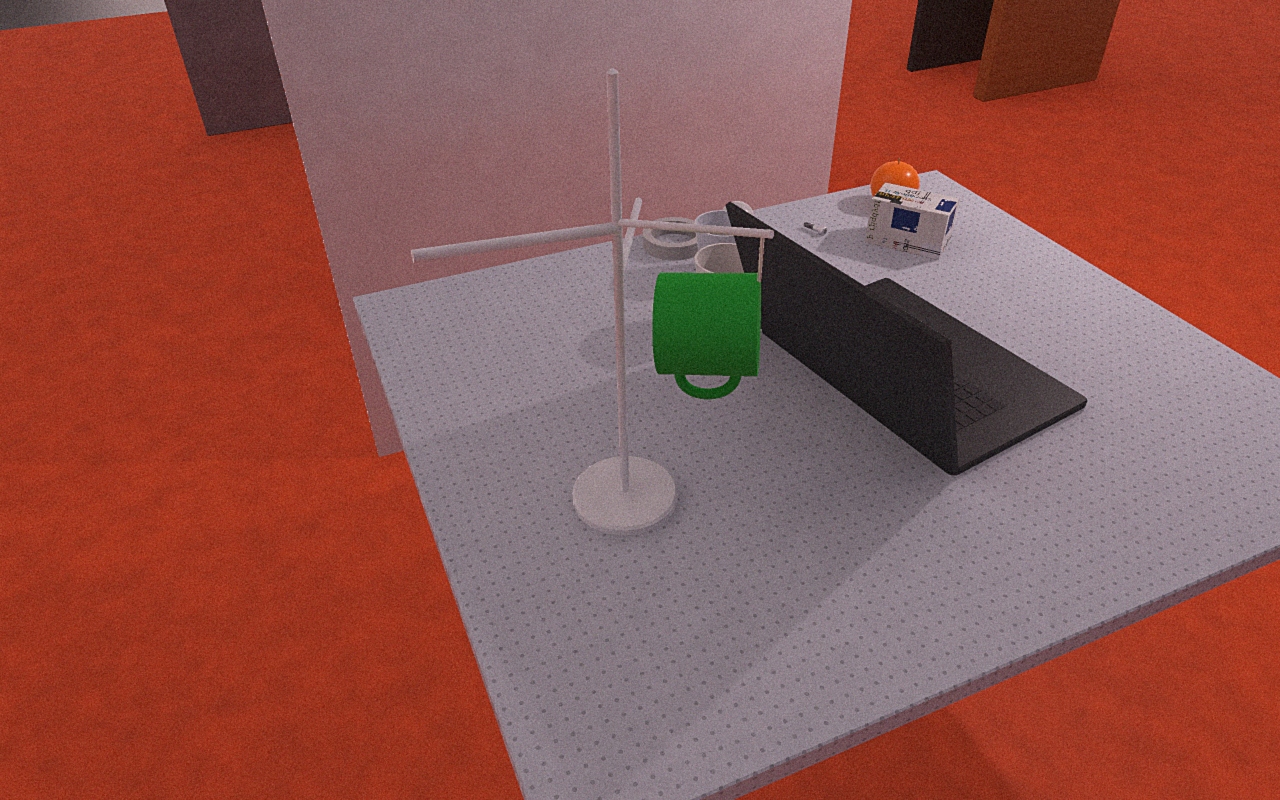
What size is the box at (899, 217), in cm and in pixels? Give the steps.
Real size ≈ 13.1 cm
Edges: (870, 211), (952, 230)
Size in the image = √((952 - 870)² + (230 - 211)²) = 84 px
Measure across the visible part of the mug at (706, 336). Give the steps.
Real size ≈ 8.7 cm
Edges: (652, 336), (759, 336)
Size in the image = 759 - 652 = 107 px
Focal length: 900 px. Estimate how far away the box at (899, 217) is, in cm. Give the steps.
Distance = focal length × real size / size in the image = 900 × 13.1 / 84 = 140.4 cm
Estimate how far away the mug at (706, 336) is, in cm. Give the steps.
Distance = focal length × real size / size in the image = 900 × 8.7 / 107 = 73.2 cm
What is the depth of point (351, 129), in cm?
156.7
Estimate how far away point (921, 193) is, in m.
1.444
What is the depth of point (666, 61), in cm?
173.0
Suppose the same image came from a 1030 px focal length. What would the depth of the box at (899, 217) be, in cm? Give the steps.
Distance = focal length × real size / size in the image = 1030 × 13.1 / 84 = 160.6 cm
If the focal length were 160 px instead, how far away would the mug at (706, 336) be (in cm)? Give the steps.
Distance = focal length × real size / size in the image = 160 × 8.7 / 107 = 13.0 cm
